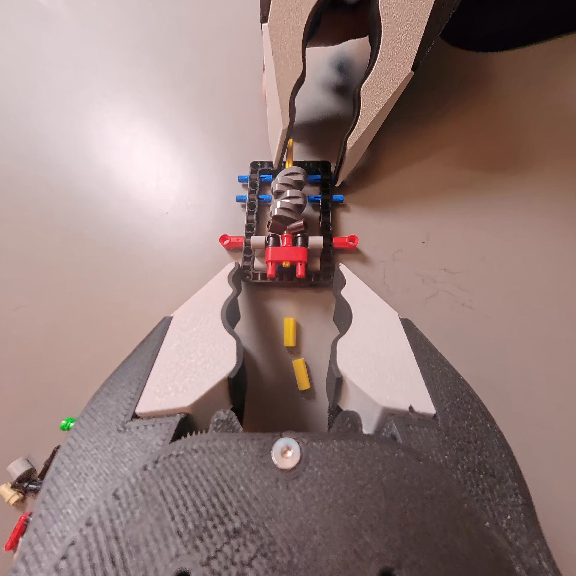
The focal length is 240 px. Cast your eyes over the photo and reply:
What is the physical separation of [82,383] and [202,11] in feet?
1.031

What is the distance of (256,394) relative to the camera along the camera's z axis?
140 millimetres

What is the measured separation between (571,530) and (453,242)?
159mm

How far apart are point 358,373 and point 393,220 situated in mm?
127

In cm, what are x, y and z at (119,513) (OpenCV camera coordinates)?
(-2.9, 3.9, 4.2)

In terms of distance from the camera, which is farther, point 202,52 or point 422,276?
point 202,52

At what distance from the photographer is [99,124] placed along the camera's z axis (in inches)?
7.44

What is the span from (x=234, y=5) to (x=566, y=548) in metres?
0.433

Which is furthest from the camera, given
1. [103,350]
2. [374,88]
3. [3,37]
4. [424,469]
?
[3,37]

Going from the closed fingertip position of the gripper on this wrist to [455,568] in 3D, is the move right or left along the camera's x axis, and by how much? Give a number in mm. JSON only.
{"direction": "right", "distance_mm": 26}

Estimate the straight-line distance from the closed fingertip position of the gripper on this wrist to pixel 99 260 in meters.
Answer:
0.127

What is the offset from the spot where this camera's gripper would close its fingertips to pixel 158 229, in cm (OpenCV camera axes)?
(-9.0, -2.6, 1.4)

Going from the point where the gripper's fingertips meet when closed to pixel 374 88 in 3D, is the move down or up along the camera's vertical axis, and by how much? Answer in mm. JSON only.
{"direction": "up", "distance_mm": 90}

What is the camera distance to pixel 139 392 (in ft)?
0.215

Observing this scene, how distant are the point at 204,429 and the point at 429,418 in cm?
5.9

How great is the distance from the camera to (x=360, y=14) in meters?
0.149

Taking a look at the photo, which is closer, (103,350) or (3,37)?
(103,350)

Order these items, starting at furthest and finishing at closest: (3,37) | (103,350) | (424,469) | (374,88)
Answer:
(3,37) → (103,350) → (374,88) → (424,469)

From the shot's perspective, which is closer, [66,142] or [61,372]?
[61,372]

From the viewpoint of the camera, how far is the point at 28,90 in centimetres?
19.9

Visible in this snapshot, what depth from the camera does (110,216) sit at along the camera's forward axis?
17.0 cm

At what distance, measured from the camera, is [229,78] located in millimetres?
197

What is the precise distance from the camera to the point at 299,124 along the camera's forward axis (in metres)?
0.184

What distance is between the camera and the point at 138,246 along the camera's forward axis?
164 mm

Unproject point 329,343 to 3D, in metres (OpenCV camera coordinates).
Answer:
(0.025, 0.034, 0.146)

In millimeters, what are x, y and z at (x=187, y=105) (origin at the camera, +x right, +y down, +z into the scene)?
(-79, -144, 191)
